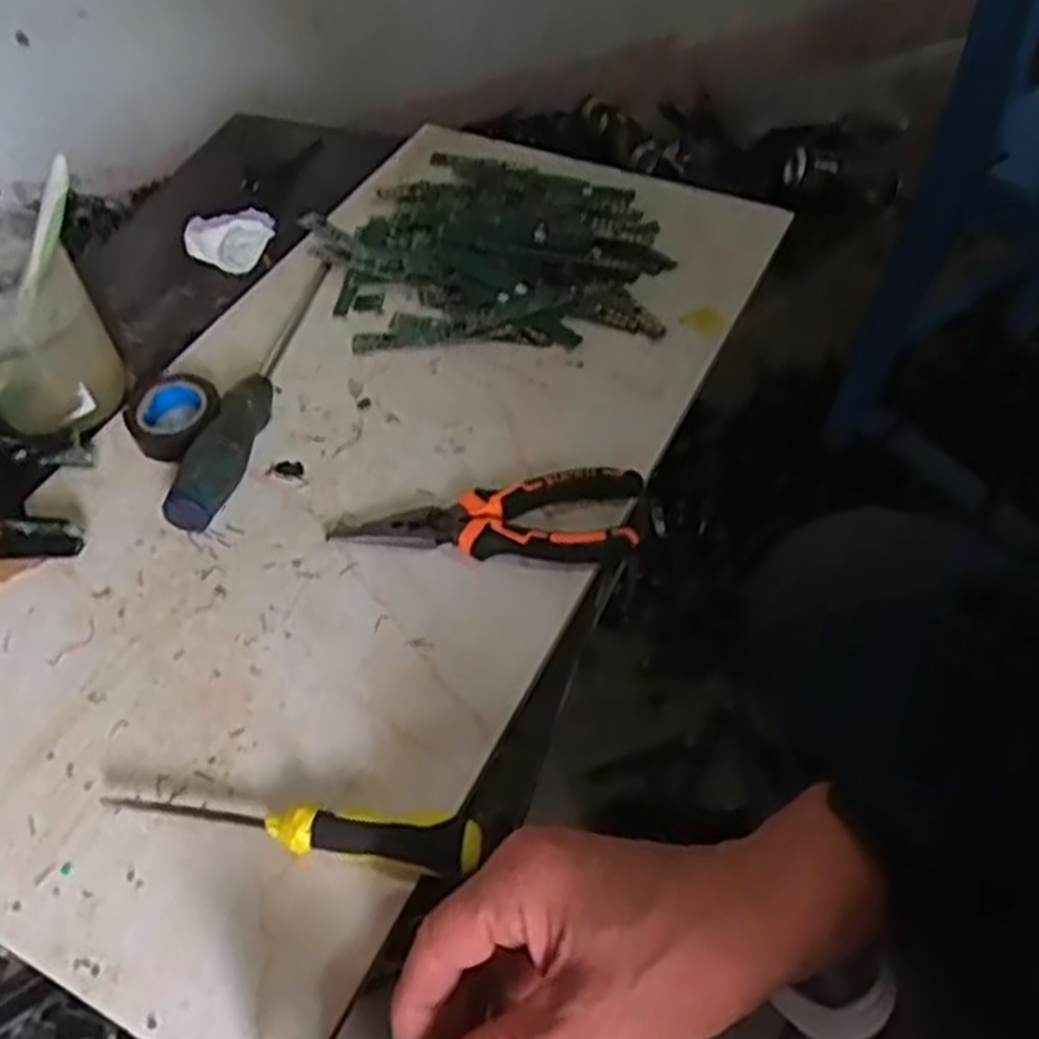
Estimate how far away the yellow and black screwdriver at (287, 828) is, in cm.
38.4
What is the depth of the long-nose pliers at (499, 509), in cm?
48.2
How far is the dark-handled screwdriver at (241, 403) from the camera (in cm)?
54.3
